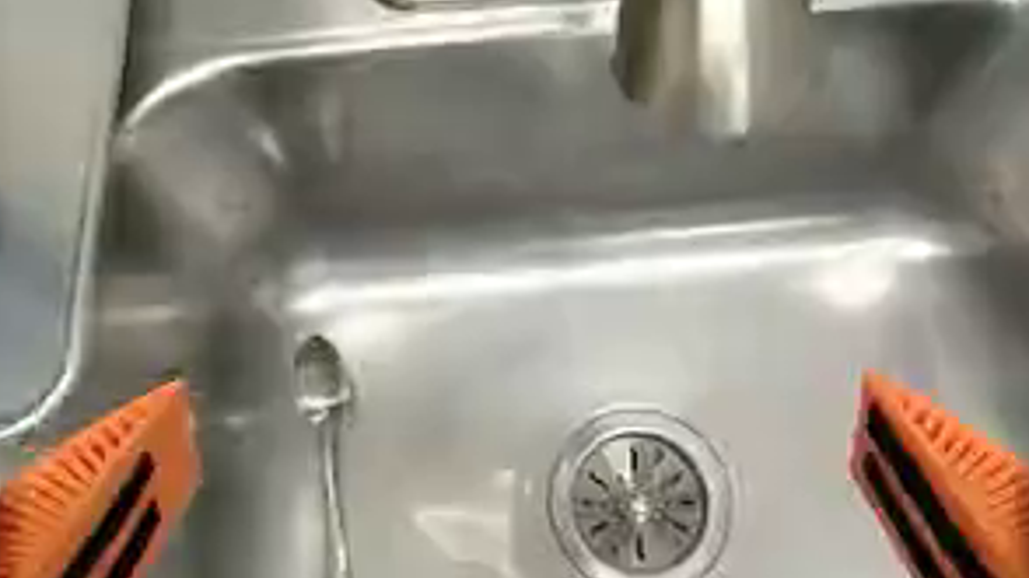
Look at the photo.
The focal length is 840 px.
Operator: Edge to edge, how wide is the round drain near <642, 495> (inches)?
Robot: It measures about 4.4 in.
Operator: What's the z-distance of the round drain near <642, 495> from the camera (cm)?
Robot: 53.1 cm or so.
